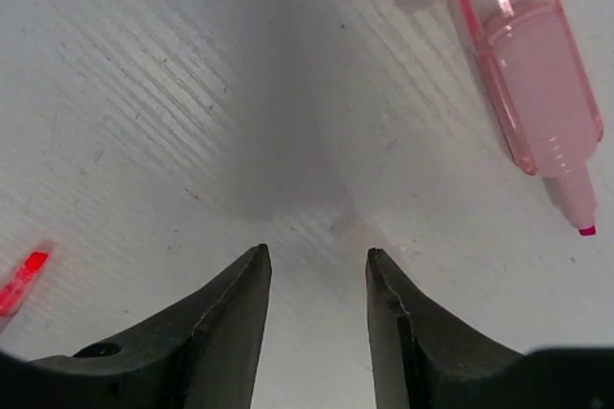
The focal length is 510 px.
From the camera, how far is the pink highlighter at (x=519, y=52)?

0.132 m

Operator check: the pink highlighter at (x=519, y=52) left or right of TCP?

right

